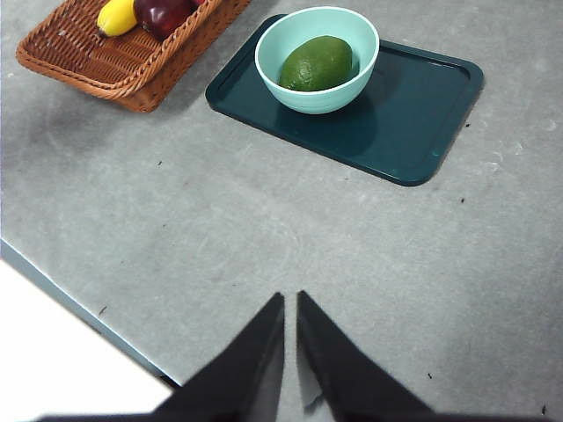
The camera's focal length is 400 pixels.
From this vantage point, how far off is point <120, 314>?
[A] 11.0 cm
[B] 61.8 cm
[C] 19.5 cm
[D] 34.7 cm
D
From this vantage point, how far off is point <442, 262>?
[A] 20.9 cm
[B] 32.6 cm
B
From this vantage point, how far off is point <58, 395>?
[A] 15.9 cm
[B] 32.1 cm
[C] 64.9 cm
B
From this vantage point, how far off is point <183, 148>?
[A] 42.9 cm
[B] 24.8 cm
A
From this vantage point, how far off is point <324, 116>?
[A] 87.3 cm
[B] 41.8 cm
B
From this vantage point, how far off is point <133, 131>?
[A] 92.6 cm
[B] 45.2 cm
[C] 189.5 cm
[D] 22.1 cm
B
